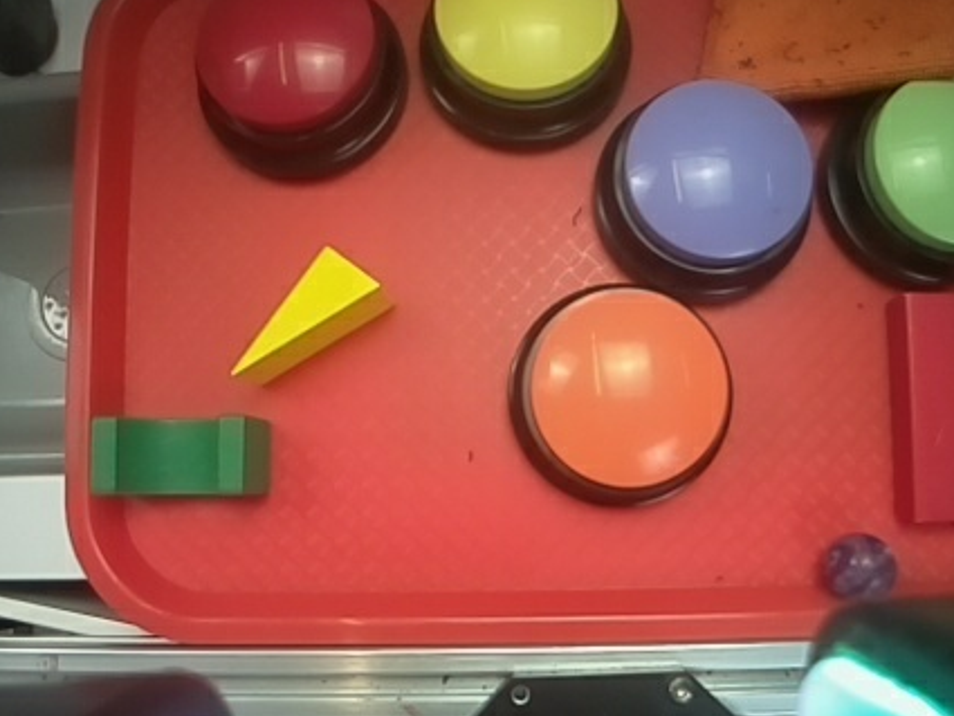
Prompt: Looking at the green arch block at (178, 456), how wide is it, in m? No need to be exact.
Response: 0.03

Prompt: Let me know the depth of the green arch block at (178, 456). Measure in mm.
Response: 278

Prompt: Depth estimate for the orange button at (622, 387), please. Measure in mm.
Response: 264

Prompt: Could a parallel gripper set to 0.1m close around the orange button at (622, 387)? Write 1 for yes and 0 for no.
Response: 1

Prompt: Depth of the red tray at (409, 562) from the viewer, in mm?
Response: 290

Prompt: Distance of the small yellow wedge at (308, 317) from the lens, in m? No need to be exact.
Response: 0.27

